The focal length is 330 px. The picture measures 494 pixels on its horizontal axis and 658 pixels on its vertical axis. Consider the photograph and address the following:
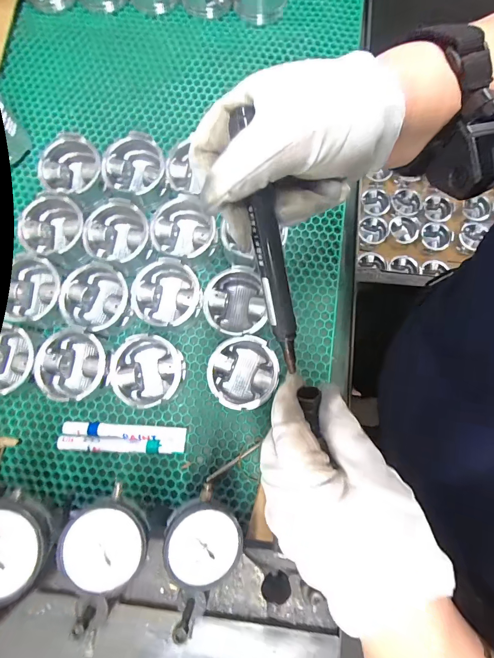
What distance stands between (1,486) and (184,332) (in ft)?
0.925

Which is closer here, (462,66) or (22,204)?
(462,66)

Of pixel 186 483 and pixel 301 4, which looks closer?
pixel 186 483

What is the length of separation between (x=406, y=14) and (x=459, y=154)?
43.48 inches

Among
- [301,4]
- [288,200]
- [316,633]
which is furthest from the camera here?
[301,4]

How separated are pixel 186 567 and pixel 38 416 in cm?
28.2

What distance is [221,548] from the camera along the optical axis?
241 millimetres

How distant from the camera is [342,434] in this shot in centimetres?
19.2

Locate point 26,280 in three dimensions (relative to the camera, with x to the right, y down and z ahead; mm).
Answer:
(-277, -61, 421)

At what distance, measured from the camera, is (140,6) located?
1.689 ft

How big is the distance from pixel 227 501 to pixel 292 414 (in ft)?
0.817

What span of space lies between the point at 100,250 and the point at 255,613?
405 mm

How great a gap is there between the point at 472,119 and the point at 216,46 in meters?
0.478

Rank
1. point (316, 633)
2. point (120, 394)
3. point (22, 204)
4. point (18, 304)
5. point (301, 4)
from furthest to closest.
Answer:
point (301, 4), point (22, 204), point (18, 304), point (120, 394), point (316, 633)

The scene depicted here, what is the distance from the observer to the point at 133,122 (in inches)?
19.08

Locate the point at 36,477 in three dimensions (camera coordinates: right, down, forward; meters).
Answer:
(-0.251, 0.177, 0.399)

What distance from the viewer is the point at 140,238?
16.15 inches

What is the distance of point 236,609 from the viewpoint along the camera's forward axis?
0.862ft

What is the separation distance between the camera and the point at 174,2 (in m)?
0.511

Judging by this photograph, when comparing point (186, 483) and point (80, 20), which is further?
point (80, 20)

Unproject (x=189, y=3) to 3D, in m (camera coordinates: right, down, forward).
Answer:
(-0.086, -0.487, 0.501)

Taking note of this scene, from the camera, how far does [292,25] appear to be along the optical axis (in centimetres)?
51.2

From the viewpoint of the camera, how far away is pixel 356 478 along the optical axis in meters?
0.177
